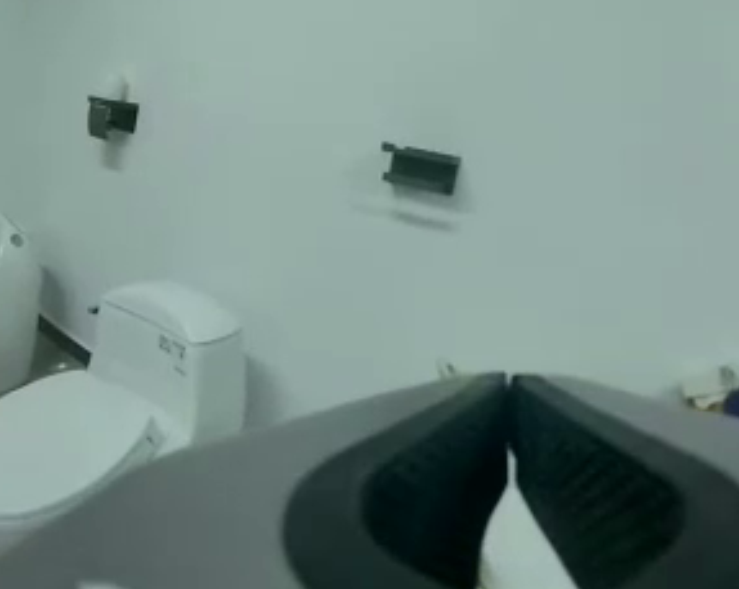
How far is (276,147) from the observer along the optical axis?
3.569ft

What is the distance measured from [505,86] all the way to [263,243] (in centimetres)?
81.3

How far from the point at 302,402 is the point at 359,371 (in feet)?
0.805

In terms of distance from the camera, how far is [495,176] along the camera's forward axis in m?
0.867

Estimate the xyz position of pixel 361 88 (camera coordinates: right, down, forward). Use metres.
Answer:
(-0.045, -0.528, 0.941)

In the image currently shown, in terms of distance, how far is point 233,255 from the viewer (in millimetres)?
1246

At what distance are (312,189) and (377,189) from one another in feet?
0.627

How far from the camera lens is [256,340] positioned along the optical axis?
1.295 metres

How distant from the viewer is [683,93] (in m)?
0.616

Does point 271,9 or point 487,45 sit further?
point 271,9

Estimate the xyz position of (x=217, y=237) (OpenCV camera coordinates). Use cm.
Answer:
(-47.8, -16.0, 125.4)

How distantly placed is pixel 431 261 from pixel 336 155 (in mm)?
381

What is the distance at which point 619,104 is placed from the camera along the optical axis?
69.2 centimetres

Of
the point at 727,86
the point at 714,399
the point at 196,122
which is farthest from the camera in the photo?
the point at 196,122

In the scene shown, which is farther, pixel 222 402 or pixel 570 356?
pixel 222 402

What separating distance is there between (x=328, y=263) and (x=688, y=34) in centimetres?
113.5

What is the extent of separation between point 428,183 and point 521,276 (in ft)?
1.073

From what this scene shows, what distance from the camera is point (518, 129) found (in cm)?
81.1

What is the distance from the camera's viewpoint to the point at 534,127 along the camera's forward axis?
793 mm

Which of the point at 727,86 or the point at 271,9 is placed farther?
the point at 271,9

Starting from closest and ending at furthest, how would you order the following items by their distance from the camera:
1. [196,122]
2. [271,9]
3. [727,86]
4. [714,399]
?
1. [727,86]
2. [714,399]
3. [271,9]
4. [196,122]

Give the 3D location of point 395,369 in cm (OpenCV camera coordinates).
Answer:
(6.7, 20.8, 112.2)

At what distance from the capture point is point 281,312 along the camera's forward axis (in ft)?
4.013
